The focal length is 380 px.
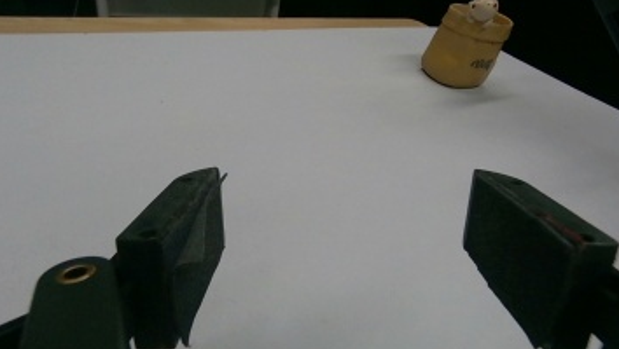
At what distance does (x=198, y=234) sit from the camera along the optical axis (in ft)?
0.26

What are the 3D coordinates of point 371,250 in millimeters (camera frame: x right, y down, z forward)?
(38, 46, 231)

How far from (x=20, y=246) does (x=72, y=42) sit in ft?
0.82

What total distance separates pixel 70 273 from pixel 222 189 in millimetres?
183

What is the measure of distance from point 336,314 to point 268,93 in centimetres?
22.9

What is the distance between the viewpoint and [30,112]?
0.27 metres

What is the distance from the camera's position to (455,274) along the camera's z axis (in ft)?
0.75

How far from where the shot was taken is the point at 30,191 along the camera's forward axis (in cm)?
21.3

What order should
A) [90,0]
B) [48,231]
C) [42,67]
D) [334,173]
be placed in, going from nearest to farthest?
[48,231] < [334,173] < [42,67] < [90,0]

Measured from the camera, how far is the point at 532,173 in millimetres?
340

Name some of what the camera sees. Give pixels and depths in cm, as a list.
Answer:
- cup (465, 46): 42.3 cm

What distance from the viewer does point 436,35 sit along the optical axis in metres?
0.45

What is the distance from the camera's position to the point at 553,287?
0.235 feet

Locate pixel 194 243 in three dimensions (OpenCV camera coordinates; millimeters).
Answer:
(-23, 14, 77)

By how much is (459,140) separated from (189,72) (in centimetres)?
26.3

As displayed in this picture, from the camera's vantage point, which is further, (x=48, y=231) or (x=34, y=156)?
(x=34, y=156)

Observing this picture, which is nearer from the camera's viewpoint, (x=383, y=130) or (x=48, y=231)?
(x=48, y=231)

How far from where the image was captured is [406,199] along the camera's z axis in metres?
0.28
